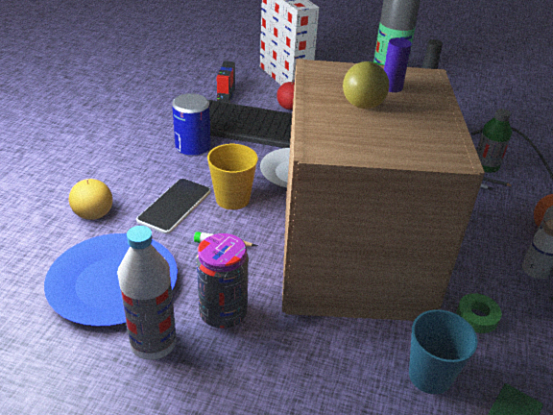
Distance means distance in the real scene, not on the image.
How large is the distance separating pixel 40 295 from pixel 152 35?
978mm

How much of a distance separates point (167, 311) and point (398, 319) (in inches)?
14.33

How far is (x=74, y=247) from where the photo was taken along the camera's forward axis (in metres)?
1.026

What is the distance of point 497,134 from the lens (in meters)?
1.228

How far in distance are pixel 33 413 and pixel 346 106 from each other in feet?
1.962

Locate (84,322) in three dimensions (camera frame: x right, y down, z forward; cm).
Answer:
(-28.2, 16.8, 90.5)

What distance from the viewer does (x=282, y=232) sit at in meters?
1.104

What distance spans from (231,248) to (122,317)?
0.203 meters

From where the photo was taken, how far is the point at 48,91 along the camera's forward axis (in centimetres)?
145.1

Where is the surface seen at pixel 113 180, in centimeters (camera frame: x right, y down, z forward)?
(-31.6, -5.3, 120.2)

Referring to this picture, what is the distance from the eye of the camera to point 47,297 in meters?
0.939

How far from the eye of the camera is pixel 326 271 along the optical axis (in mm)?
892

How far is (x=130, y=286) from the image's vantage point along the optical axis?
78.7cm

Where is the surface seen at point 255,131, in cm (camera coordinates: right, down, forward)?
(-4.5, -16.7, 133.4)

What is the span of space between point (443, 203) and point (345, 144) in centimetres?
15.3

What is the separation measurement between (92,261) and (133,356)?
8.28 inches

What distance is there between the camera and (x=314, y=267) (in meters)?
0.888

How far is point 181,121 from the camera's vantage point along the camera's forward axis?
122.4cm
